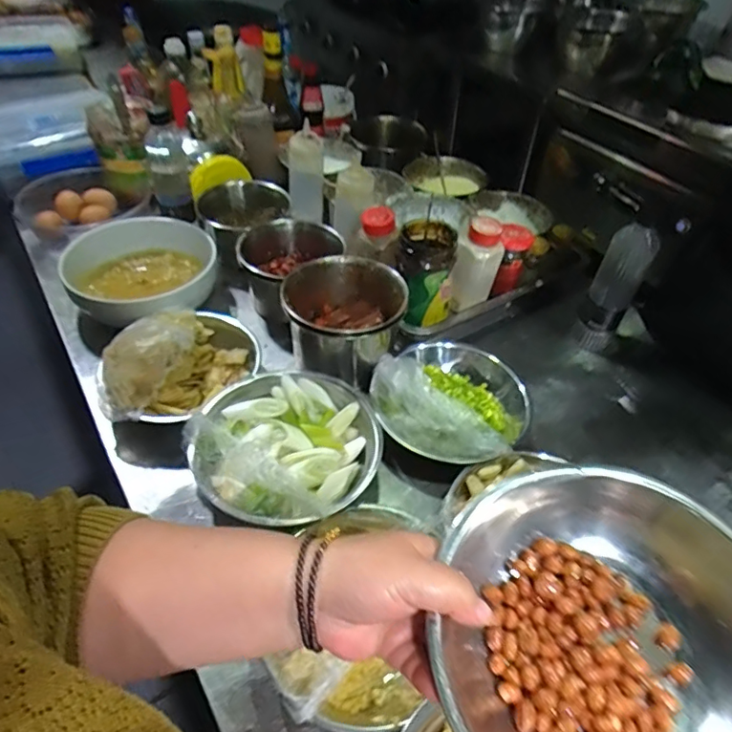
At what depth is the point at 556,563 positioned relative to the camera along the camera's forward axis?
33.4 cm

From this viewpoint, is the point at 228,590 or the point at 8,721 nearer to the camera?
the point at 8,721

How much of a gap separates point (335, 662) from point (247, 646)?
166 millimetres

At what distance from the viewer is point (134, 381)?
2.040ft

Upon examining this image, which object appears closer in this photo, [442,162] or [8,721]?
[8,721]

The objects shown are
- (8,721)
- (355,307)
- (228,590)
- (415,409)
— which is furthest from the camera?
(355,307)

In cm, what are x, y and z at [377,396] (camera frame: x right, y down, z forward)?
(1.5, 3.7, 65.6)

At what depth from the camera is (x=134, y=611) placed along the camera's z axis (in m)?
0.291

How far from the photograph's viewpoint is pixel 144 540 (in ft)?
1.020

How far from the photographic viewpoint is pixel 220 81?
3.462ft

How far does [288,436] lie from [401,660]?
340mm

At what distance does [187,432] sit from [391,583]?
14.43 inches

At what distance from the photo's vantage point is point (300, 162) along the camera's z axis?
0.932 m

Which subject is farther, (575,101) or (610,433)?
(575,101)

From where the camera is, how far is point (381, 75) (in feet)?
7.032

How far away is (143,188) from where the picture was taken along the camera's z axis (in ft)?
3.293

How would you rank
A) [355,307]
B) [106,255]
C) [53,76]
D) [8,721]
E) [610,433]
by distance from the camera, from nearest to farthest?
[8,721], [610,433], [355,307], [106,255], [53,76]

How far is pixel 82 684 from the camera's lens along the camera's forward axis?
0.675ft

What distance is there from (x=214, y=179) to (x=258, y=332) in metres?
0.318

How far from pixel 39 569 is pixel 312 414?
38.0 cm

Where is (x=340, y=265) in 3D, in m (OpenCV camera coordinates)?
(-0.035, -0.139, 0.732)

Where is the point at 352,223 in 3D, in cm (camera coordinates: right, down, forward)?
(-2.2, -22.5, 84.0)

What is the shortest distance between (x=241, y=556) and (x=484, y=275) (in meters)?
0.599
